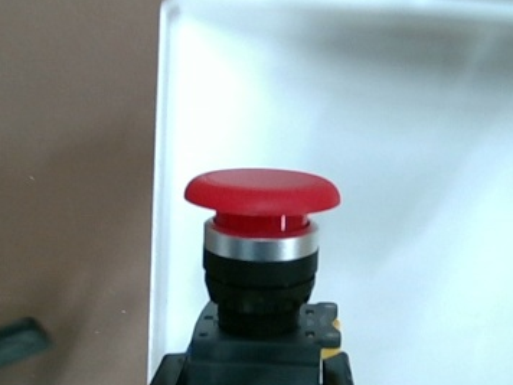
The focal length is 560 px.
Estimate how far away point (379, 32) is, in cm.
19.1
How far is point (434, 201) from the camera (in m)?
0.21
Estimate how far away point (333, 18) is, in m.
0.19
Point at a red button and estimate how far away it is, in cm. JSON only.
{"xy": [261, 204], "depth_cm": 13.0}
